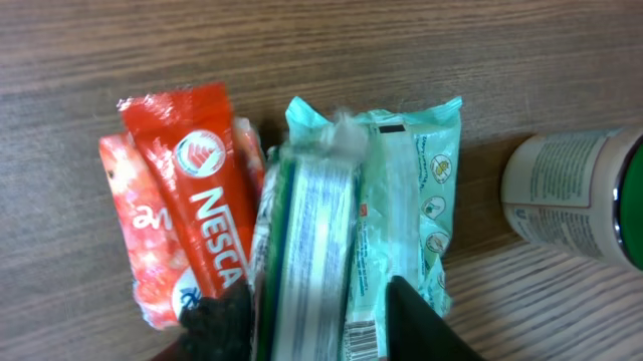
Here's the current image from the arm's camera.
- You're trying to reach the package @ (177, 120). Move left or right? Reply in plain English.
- Horizontally, the package @ (177, 120) is offset from the gripper to the left.
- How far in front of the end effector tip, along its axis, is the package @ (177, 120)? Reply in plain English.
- The forward distance from the fingertips along the gripper's axis to the package @ (177, 120) is 1 in.
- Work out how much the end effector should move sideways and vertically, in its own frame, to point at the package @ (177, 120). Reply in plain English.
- To line the gripper up with the package @ (177, 120) in its own frame, it should move 2 in left and 2 in up.
